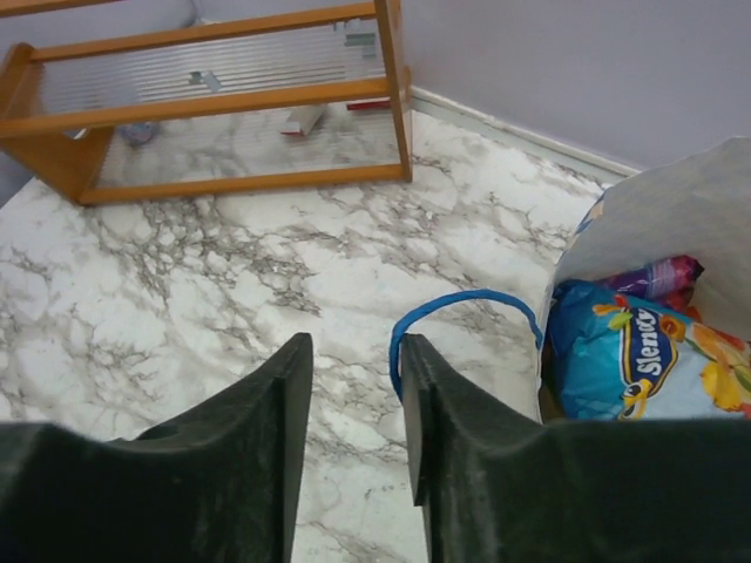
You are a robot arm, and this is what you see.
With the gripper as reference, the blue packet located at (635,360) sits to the right.
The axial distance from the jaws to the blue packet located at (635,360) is 80mm.
